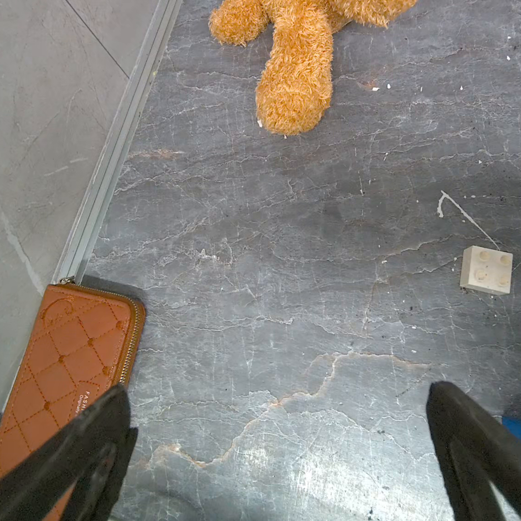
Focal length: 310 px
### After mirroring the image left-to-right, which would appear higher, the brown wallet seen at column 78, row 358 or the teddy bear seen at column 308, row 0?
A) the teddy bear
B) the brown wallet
A

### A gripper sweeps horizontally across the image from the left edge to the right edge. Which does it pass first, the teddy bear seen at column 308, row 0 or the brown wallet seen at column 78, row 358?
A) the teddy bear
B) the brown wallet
B

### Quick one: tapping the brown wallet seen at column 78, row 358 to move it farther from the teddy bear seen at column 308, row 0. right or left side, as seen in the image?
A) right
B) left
A

